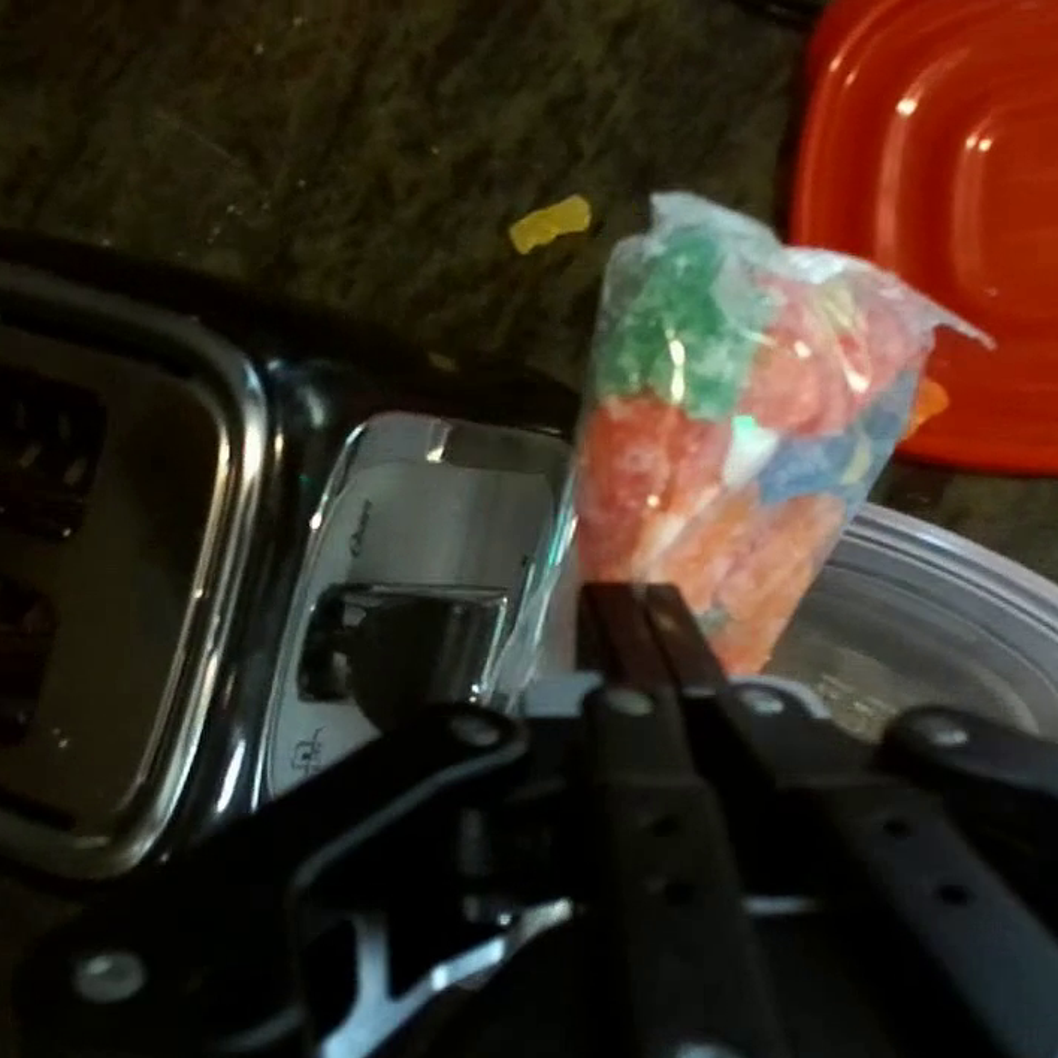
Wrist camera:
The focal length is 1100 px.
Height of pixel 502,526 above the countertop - 8cm.
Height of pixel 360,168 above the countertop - 0cm.
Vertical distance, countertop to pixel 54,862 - 19cm.
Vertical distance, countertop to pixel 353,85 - 0cm.
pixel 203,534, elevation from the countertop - 18cm.
